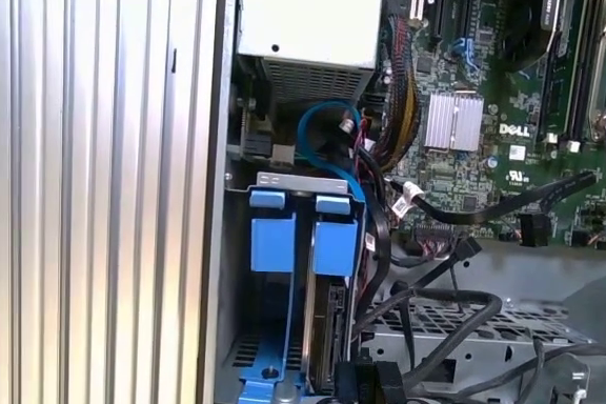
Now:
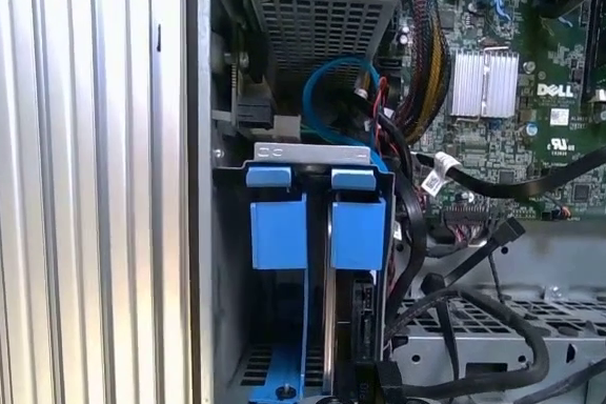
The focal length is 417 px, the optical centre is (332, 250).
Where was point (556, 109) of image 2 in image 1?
[514, 146]
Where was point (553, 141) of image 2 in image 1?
[511, 173]
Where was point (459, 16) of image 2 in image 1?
[435, 62]
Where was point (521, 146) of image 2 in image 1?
[483, 176]
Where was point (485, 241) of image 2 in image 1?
[448, 255]
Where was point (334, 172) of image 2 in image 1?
[318, 198]
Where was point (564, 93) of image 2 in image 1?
[522, 132]
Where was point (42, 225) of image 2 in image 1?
[59, 219]
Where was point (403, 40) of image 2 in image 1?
[386, 80]
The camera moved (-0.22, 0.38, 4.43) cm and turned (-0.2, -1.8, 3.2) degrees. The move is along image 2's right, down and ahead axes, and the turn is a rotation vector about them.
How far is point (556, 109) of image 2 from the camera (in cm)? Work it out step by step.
Same point in image 1: (514, 146)
Lens distortion: small
With the camera's turn undone = (514, 146) rotated by (0.2, 1.8, -3.2) degrees = (524, 132)
Parallax in x = 524 - 556 = -32 px
Pixels from centre = 524 - 332 = 192 px
Depth = (focal length × move right - pixels from centre × move ahead) / parallax = (417 × (-0.22) - 192 × 4.43) / (-32) = (-91.74 - 850.56) / (-32) = -942.3 / (-32) = 29.4 cm
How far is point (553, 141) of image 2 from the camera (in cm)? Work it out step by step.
Same point in image 1: (511, 173)
Lens distortion: small
With the camera's turn undone = (511, 173) rotated by (0.2, 1.8, -3.2) degrees = (522, 160)
Parallax in x = 522 - 553 = -31 px
Pixels from centre = 522 - 332 = 190 px
Depth = (focal length × move right - pixels from centre × move ahead) / parallax = (417 × (-0.22) - 190 × 4.43) / (-31) = (-91.74 - 841.7) / (-31) = -933.44 / (-31) = 30.1 cm
